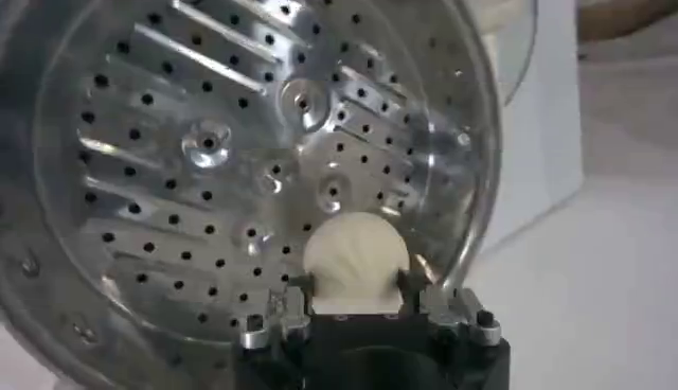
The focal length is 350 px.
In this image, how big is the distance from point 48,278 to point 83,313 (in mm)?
27

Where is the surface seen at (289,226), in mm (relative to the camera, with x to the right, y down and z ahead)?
(-40, 20, 268)

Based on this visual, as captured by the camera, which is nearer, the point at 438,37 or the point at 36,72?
the point at 36,72

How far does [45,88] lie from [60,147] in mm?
32

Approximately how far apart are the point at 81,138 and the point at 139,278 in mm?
95

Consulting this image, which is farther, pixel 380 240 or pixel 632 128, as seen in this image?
pixel 632 128

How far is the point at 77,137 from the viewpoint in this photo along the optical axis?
7.76 inches

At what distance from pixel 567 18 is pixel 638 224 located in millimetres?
349

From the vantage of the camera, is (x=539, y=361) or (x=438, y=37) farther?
(x=539, y=361)

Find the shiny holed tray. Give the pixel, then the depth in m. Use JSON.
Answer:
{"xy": [213, 159], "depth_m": 0.233}

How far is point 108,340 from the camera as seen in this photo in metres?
0.195

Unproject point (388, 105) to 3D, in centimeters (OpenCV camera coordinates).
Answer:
(3.9, -7.8, 28.5)

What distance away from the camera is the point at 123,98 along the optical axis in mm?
203

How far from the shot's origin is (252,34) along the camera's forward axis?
0.743 feet

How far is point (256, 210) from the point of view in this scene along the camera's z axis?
0.833 feet

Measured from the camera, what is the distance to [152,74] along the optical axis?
20.7cm

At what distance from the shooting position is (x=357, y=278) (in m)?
0.190

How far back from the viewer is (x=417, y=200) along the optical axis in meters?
0.312
